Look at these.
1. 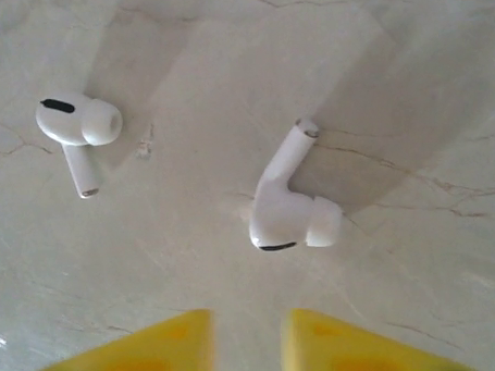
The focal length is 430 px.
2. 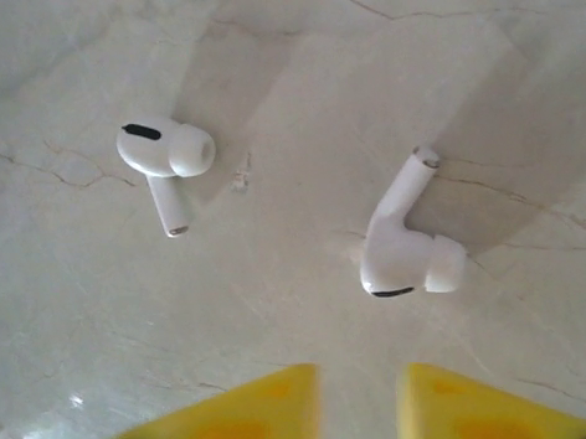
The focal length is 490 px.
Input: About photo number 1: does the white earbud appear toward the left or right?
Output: left
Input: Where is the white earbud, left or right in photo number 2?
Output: left
